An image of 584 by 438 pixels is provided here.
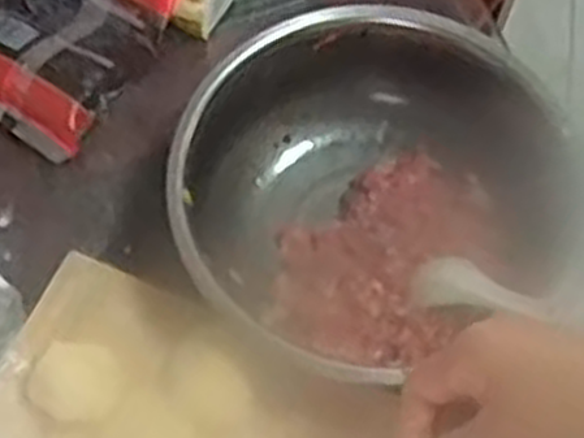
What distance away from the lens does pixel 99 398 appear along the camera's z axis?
54.2cm

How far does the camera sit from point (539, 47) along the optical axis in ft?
5.641

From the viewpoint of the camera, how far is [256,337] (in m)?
0.532

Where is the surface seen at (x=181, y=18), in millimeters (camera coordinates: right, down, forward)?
(-74, -134, 678)

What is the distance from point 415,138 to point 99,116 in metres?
0.204

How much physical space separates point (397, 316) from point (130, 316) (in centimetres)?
15.2

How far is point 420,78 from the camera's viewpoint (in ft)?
2.061

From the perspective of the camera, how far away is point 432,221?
24.27 inches

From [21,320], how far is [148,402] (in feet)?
0.325

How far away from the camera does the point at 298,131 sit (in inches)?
25.95

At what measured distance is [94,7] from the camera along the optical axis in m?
0.684

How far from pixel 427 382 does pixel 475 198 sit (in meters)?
0.198

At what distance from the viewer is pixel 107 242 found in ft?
2.075

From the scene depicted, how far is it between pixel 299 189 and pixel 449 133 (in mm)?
100

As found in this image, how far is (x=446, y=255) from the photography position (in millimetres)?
606

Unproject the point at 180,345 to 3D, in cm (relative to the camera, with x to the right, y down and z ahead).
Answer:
(-6.2, 6.9, 56.5)

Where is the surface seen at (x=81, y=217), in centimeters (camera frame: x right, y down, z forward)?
(-13.3, -0.1, 63.9)
